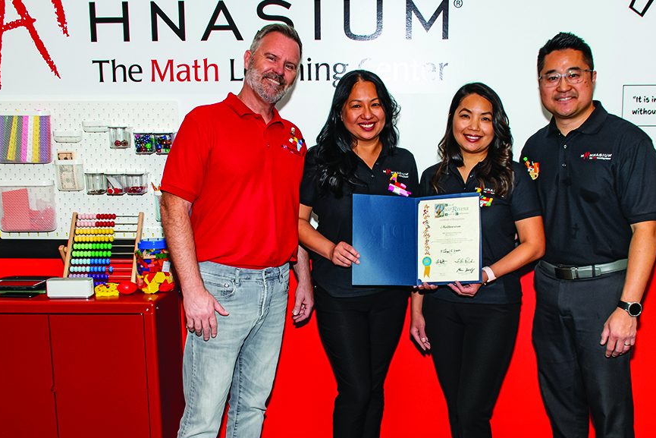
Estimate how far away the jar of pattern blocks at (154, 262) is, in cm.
293.5
